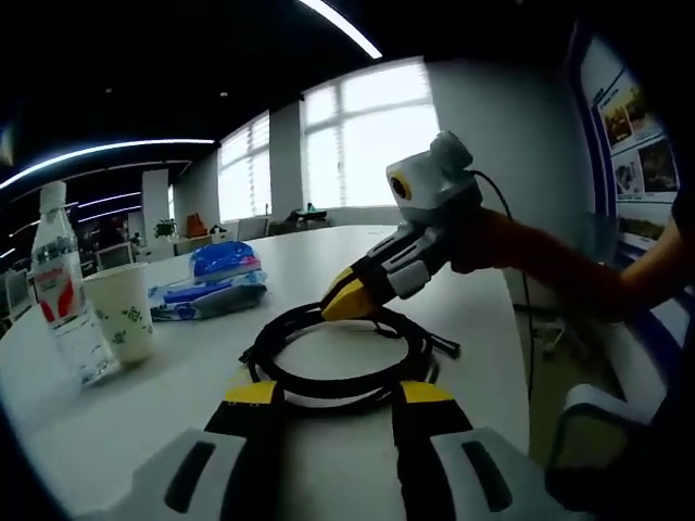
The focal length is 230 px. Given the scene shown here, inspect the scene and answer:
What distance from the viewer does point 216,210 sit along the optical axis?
4.274m

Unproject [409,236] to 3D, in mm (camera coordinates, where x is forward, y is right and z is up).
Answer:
(217, 64, 35)

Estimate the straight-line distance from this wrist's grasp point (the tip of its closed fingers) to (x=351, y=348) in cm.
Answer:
6.1

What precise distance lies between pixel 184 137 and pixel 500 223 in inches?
210.60

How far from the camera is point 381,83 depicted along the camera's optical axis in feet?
7.056

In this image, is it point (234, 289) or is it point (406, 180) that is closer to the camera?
point (406, 180)

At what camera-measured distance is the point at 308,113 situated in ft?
9.352

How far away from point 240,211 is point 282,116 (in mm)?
2018

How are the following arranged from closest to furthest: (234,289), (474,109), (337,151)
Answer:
(234,289), (474,109), (337,151)

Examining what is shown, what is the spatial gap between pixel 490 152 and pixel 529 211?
0.705 metres

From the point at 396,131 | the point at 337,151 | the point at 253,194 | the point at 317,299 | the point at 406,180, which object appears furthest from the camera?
the point at 253,194

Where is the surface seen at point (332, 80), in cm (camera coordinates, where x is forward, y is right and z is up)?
(248.6, -17.0, 280.7)

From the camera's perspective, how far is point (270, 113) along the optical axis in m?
3.140

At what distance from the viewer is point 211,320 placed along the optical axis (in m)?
0.233

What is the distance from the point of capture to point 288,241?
2.934ft

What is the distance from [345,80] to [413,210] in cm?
342.3

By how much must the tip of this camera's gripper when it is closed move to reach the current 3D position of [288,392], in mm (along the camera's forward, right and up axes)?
(3, -33, -25)

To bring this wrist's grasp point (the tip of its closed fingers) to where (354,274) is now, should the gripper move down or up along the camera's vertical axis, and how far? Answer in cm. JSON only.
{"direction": "up", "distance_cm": 4.9}

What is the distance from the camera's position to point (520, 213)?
171.4 centimetres

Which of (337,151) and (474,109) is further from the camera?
(337,151)

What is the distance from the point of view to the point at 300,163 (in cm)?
306.7

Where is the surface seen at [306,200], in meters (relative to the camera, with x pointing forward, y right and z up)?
(3.222, -0.554, 1.056)

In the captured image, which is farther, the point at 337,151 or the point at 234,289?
the point at 337,151

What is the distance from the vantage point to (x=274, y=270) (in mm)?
446

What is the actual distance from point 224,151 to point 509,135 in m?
5.225

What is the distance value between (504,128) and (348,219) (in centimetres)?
224.3

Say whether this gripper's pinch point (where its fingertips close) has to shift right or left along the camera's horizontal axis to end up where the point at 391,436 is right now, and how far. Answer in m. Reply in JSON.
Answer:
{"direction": "right", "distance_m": 0.027}
